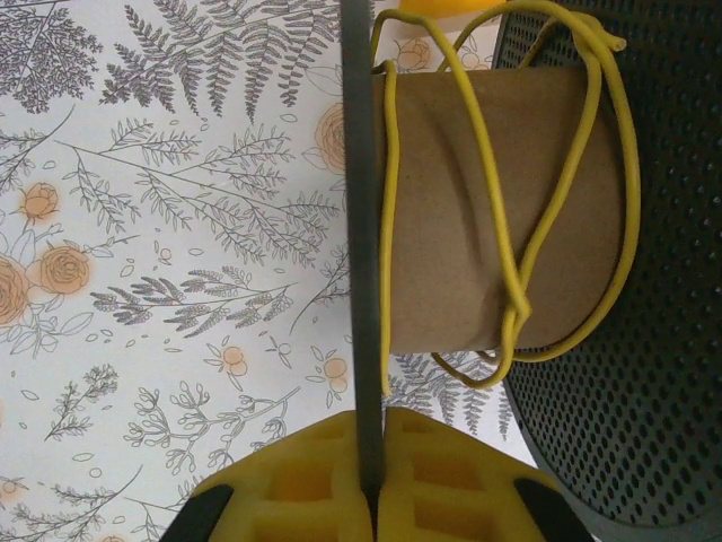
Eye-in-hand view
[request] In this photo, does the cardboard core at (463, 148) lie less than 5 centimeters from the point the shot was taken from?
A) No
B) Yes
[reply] A) No
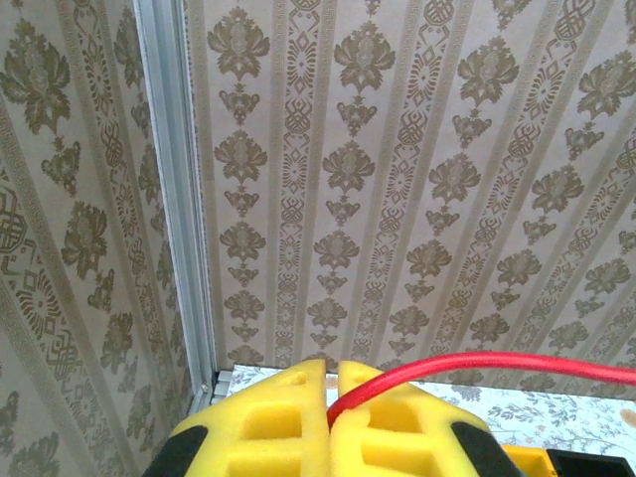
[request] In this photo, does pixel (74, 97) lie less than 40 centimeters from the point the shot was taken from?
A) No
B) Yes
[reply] B) Yes
